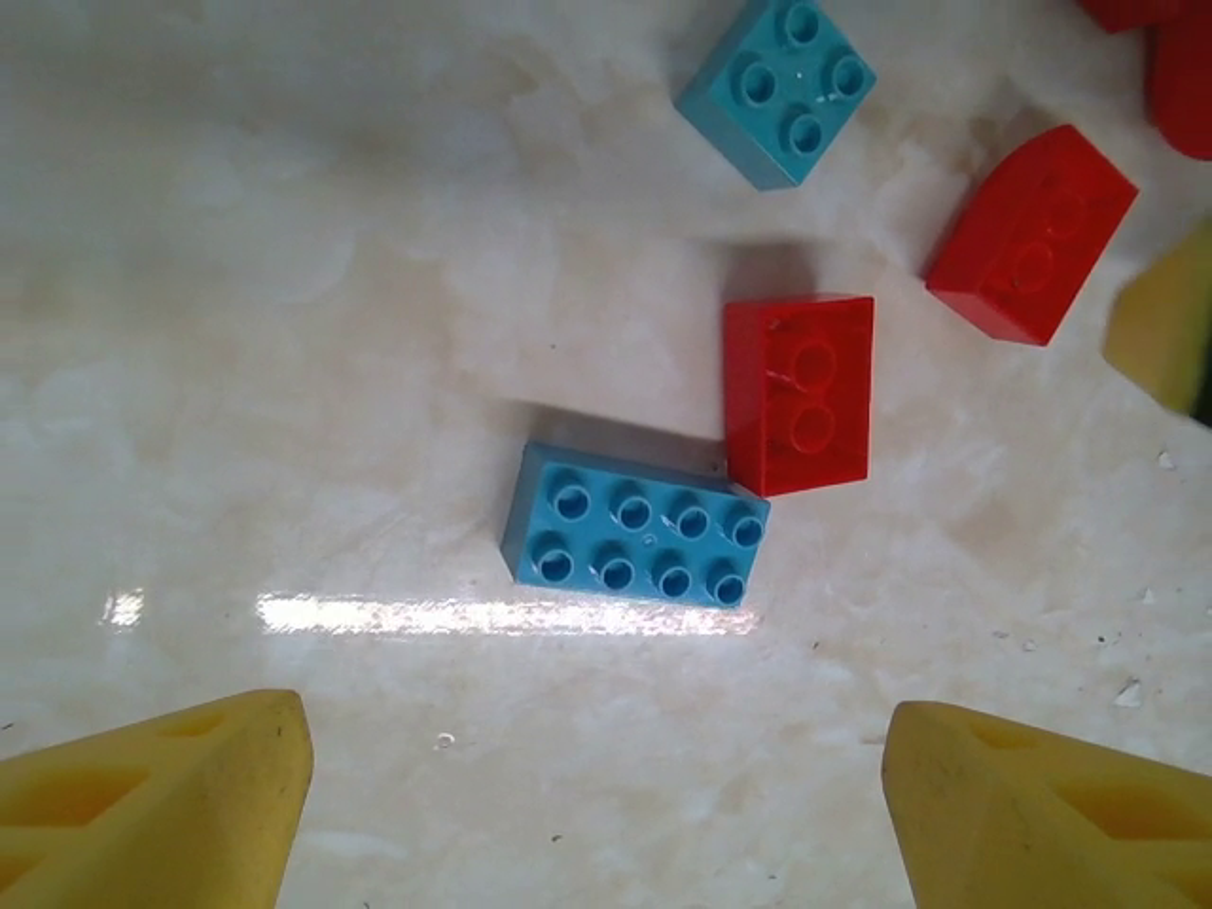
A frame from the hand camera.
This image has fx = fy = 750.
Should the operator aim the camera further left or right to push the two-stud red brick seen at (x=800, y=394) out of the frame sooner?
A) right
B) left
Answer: B) left
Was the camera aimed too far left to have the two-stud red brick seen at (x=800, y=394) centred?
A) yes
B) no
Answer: A) yes
